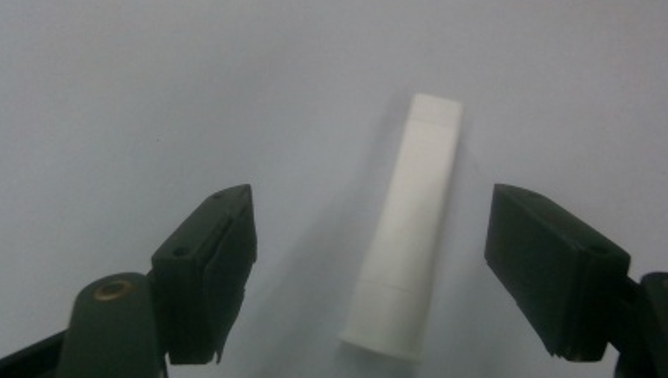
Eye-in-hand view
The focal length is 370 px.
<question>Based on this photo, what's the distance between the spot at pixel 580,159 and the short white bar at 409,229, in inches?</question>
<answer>3 in.</answer>
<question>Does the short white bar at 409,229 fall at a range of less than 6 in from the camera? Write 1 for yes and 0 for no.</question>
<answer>1</answer>
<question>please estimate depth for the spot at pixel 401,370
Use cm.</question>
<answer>13 cm.</answer>
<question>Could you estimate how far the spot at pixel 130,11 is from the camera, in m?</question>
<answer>0.18 m.</answer>
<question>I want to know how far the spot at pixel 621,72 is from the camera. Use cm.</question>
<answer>16 cm.</answer>
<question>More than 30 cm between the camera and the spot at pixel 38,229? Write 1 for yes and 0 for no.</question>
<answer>0</answer>
